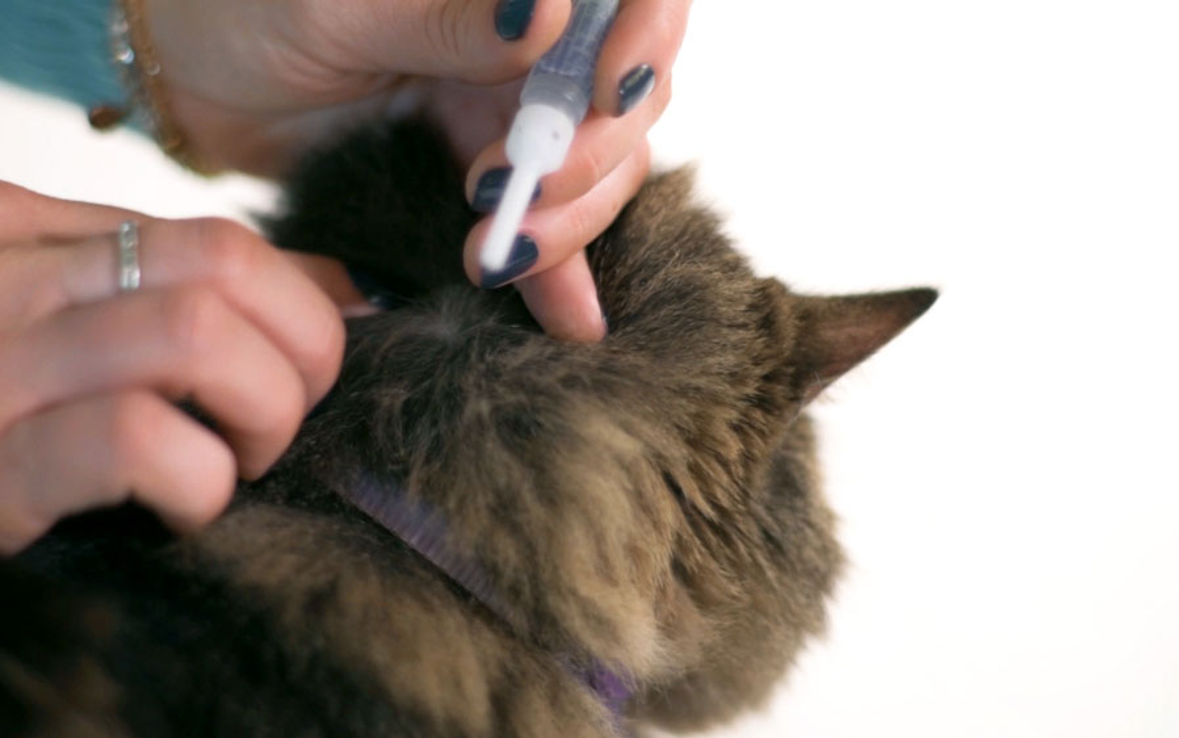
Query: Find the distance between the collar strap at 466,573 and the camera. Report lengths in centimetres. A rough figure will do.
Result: 39 centimetres
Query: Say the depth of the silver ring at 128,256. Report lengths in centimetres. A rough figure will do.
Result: 36 centimetres
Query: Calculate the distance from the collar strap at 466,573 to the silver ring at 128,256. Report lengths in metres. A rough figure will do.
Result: 0.11 metres
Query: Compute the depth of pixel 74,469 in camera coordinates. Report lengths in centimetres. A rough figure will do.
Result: 34 centimetres
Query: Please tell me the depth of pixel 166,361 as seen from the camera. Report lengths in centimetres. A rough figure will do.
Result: 35 centimetres
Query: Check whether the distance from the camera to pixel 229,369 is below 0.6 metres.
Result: yes
